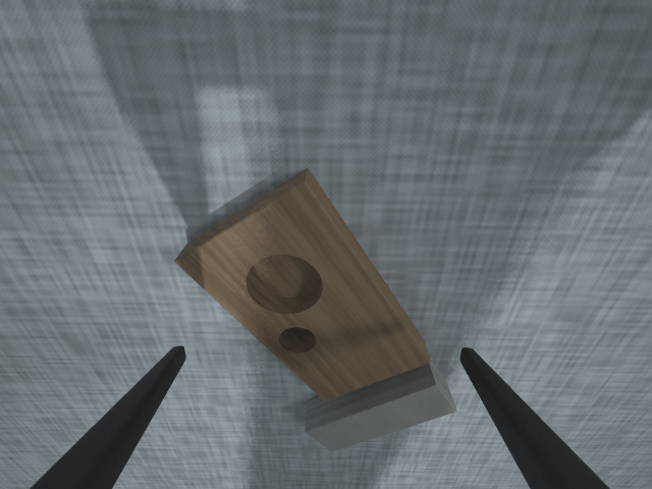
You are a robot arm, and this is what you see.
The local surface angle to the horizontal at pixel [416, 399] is 1 degree.
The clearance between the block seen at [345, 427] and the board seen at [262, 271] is 0.010 m.
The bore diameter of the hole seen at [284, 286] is 0.032 m.
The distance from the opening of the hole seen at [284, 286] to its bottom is 0.011 m.
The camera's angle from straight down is 32 degrees.
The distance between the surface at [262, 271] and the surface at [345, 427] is 0.106 m.
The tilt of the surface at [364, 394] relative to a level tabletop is 90 degrees.
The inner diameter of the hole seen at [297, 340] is 0.018 m.
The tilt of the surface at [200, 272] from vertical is 90 degrees.
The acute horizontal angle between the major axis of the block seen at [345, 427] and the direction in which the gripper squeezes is 35 degrees.
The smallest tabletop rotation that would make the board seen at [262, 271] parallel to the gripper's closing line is 57 degrees.
